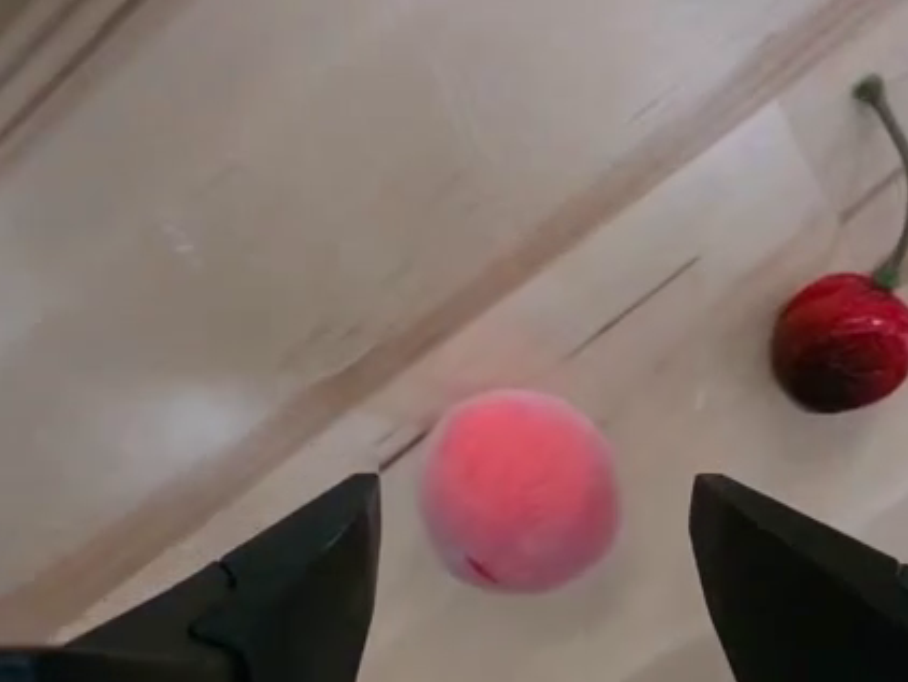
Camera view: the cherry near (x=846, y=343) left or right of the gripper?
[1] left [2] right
[2] right
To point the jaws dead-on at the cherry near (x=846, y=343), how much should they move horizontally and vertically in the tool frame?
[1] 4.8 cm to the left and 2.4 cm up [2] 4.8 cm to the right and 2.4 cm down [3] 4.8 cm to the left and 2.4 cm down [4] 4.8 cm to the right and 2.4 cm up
[4] 4.8 cm to the right and 2.4 cm up
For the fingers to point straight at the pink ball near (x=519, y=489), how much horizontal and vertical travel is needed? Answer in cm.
0.5 cm to the left and 0.6 cm up
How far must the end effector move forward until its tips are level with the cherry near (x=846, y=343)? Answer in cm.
1.2 cm
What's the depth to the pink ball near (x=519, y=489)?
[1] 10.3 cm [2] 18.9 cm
[1] 10.3 cm
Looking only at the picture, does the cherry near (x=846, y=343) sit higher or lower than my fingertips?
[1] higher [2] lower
[1] higher
